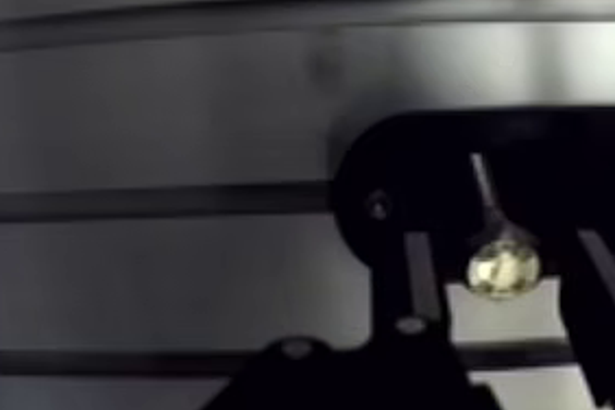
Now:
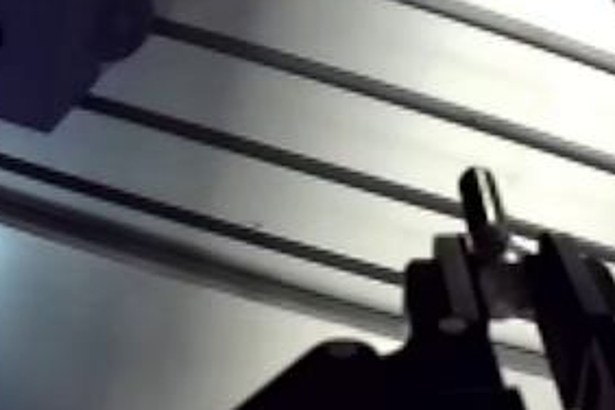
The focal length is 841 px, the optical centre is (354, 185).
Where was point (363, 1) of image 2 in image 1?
[29, 384]
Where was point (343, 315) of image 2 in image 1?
out of view
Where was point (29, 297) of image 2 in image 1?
out of view
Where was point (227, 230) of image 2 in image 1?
out of view
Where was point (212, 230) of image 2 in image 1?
out of view
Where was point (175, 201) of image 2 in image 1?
out of view
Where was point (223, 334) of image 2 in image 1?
out of view
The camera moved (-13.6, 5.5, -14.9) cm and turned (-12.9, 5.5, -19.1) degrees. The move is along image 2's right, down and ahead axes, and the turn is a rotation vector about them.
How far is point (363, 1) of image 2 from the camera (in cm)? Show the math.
Match in image 1: (29, 384)
Lens distortion: too large to triangulate
Estimated depth: about 38.8 cm
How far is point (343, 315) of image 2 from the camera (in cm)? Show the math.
Match in image 1: out of view, so can't triangulate
Estimated depth: about 46.2 cm
